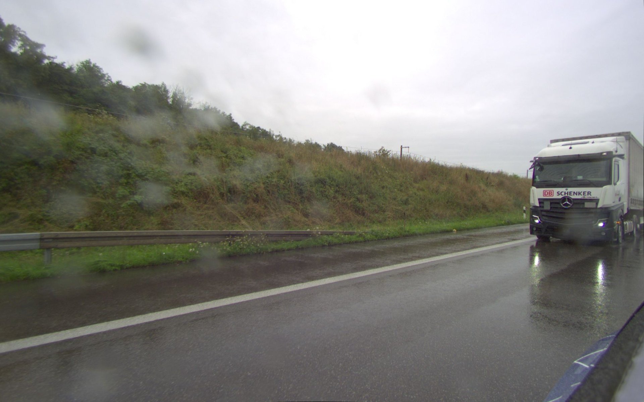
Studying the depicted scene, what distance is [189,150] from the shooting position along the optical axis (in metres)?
15.4

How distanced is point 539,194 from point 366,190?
8962 mm

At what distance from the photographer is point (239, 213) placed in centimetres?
1322

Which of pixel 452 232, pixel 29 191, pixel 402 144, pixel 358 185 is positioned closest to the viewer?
pixel 29 191

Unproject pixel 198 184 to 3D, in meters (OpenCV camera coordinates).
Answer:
(-4.69, -0.47, 13.05)

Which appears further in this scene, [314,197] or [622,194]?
[314,197]

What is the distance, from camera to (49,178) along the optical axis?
1034 centimetres

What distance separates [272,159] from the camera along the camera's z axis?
1758 centimetres

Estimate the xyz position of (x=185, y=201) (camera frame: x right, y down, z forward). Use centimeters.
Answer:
(-489, 14, 1231)

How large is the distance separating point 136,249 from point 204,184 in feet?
16.4

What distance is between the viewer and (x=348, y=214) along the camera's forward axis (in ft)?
55.1

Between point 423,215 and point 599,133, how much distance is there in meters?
9.47

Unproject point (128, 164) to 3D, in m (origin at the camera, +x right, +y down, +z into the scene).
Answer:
(-6.92, -1.14, 12.20)

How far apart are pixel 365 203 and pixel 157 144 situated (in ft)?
34.5

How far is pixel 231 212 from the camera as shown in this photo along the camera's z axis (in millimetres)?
13118

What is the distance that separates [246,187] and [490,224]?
14000 millimetres

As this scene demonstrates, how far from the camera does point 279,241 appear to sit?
405 inches

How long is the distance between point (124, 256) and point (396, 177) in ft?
65.5

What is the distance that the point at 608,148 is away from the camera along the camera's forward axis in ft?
36.6

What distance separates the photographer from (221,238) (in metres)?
9.02

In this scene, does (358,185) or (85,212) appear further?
(358,185)

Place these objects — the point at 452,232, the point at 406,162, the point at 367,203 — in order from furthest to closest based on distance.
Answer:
1. the point at 406,162
2. the point at 367,203
3. the point at 452,232

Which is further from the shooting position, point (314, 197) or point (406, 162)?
point (406, 162)
